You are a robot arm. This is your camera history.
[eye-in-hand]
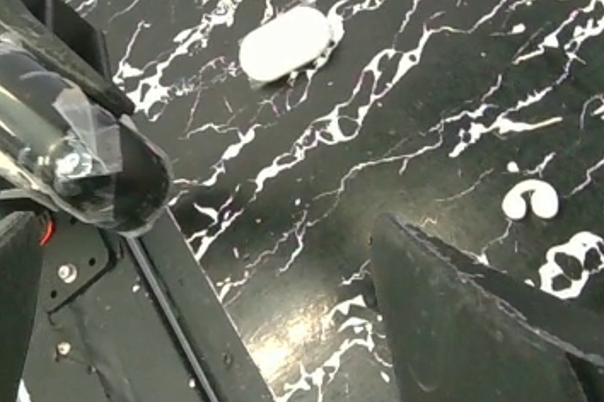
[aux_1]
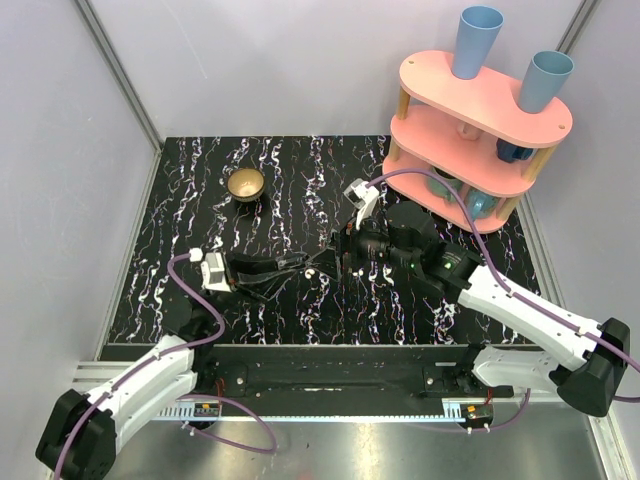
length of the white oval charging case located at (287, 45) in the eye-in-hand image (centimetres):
7
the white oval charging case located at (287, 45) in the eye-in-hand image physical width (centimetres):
4
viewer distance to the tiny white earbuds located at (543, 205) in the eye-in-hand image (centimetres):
37
